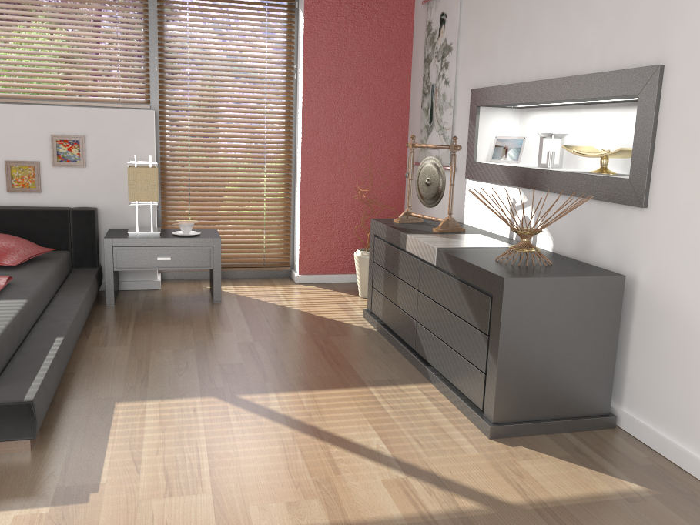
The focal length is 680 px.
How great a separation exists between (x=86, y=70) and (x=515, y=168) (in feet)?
9.72

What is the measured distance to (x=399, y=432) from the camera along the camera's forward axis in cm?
255

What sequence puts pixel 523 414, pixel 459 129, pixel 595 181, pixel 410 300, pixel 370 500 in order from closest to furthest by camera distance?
pixel 370 500 → pixel 523 414 → pixel 595 181 → pixel 410 300 → pixel 459 129

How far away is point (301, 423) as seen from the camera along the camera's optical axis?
2.60 meters

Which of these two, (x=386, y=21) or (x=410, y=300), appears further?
(x=386, y=21)

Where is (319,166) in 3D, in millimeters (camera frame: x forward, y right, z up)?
(4927, -216, 690)

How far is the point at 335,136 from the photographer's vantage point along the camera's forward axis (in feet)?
16.1

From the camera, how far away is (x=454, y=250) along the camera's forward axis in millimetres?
2994

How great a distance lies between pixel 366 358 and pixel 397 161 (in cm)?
210

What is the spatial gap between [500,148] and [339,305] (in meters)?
1.42

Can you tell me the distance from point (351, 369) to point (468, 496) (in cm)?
119

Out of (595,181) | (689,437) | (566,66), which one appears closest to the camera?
(689,437)

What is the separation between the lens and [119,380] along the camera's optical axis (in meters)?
2.97

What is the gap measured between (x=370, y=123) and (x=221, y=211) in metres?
1.26

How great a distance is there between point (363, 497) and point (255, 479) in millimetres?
355

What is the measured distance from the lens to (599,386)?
2623 mm

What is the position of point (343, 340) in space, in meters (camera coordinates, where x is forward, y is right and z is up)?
(3.67, -0.04, -0.42)

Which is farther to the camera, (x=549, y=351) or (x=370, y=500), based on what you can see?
(x=549, y=351)

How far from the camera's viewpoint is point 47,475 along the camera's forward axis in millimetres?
2146

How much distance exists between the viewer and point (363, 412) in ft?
8.92

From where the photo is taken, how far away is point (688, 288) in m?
2.33

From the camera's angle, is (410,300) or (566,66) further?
(410,300)

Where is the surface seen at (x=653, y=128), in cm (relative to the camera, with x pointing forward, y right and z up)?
(248, 110, 48)
